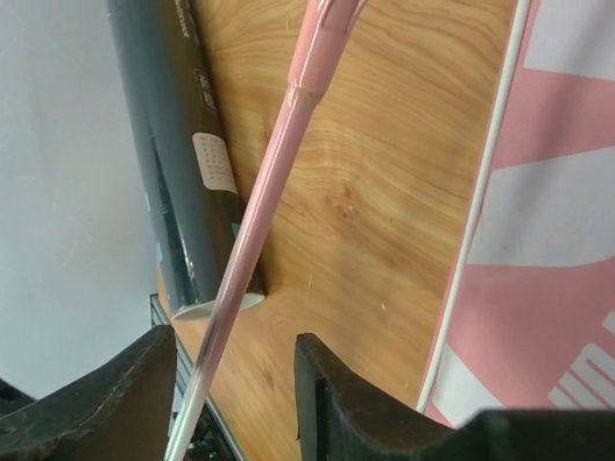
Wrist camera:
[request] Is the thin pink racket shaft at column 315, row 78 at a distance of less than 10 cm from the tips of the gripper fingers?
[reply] Yes
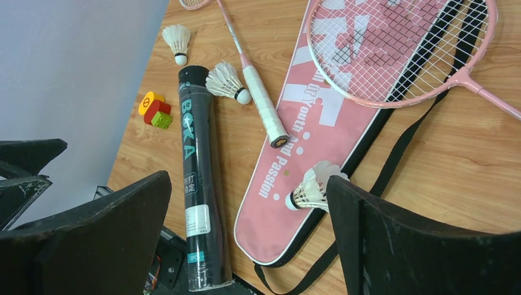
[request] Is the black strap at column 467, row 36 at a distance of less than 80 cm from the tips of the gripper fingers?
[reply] Yes
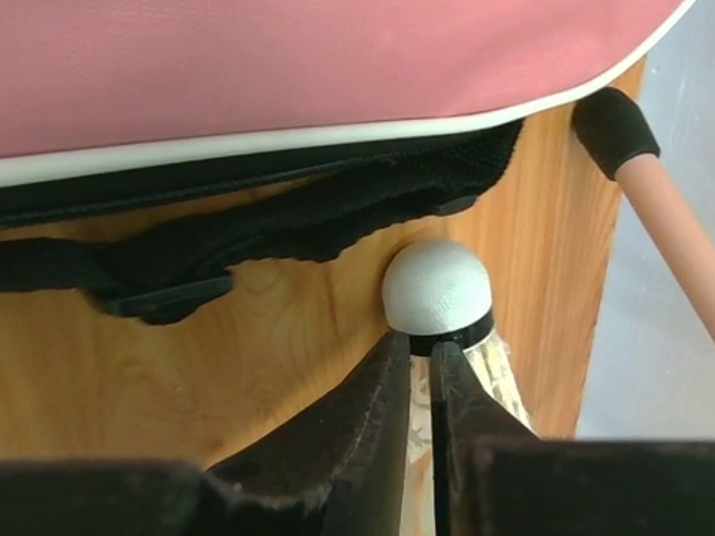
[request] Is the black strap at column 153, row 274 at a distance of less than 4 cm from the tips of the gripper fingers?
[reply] No
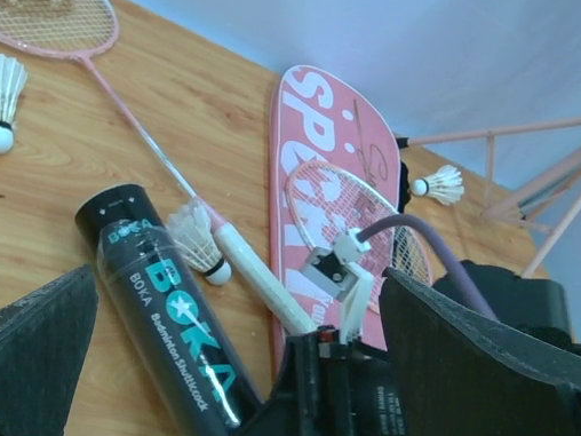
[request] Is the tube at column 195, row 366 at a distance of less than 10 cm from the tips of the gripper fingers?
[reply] No
